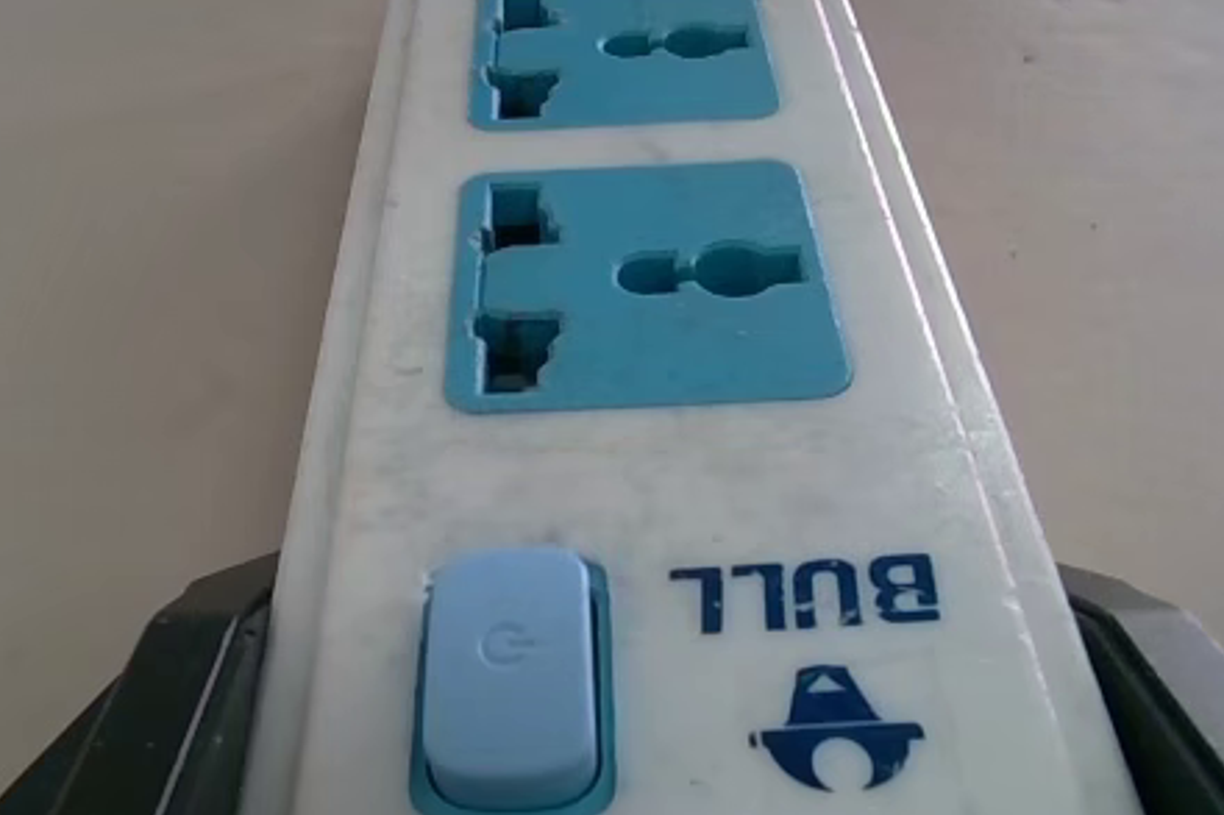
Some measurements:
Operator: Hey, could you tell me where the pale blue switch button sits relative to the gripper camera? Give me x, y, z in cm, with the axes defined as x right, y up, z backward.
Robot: -0.1, -1.4, -6.6
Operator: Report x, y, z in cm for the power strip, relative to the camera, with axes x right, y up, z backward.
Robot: 0.9, -1.6, -6.8
